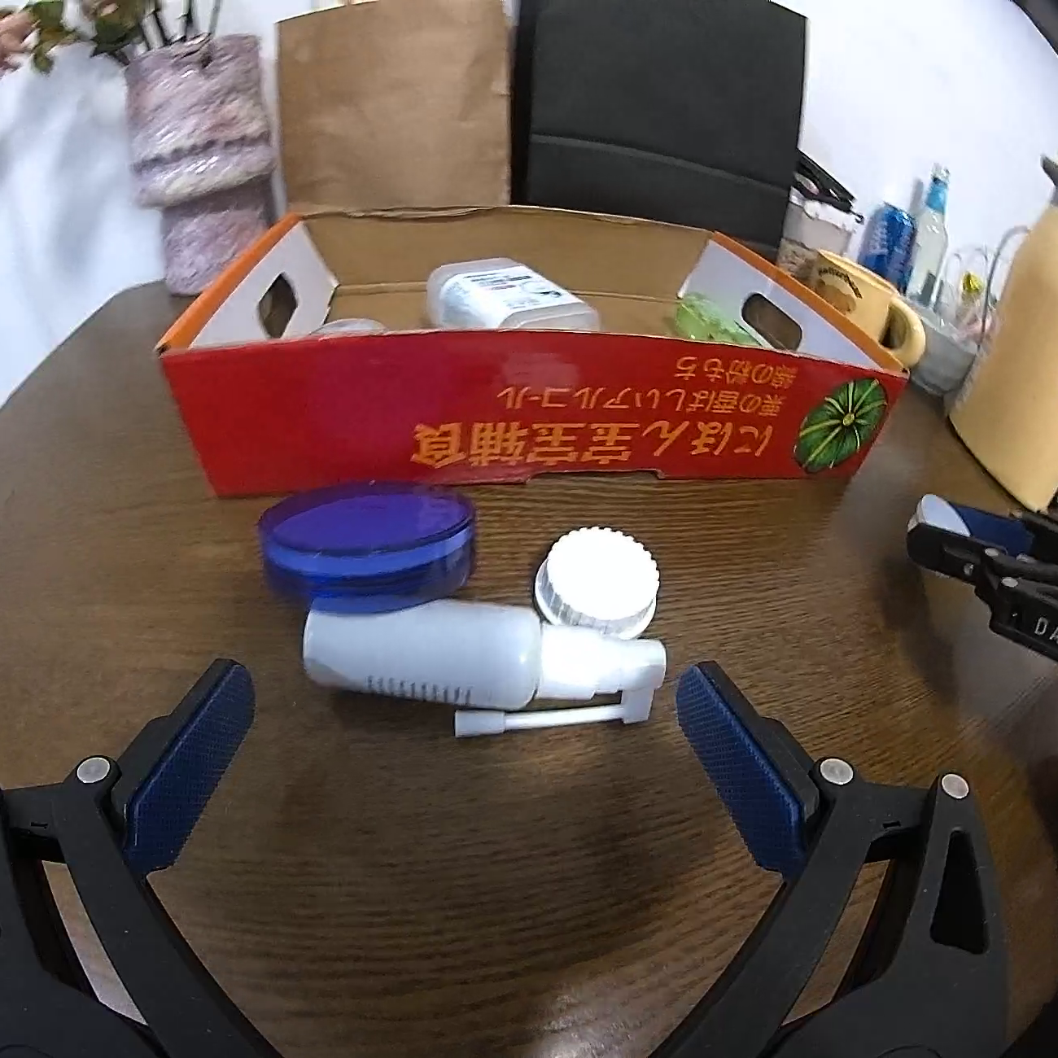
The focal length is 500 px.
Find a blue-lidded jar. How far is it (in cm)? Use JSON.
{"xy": [374, 545], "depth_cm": 12.7}
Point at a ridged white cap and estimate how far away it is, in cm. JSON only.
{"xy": [600, 578], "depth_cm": 14.8}
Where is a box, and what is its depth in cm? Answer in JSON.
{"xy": [284, 409], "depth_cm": 16.2}
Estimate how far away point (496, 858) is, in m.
0.104
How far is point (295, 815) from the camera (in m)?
0.109
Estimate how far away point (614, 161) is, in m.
0.315
